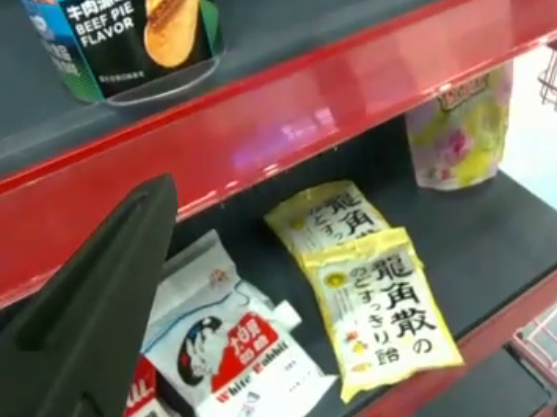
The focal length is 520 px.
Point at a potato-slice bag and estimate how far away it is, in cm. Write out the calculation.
Location: (391, 339)
Opposite edges: (327, 328), (430, 294)
Size in the image = sqrt((430 - 327)^2 + (328 - 294)^2) = 108 px
Actual size ≈ 12.4 cm
Distance from the camera = focal length * actual size / size in the image = 520 * 12.4 / 108 = 59.7 cm
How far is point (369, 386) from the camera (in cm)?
53.3
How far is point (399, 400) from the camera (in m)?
0.555
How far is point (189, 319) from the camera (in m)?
0.562
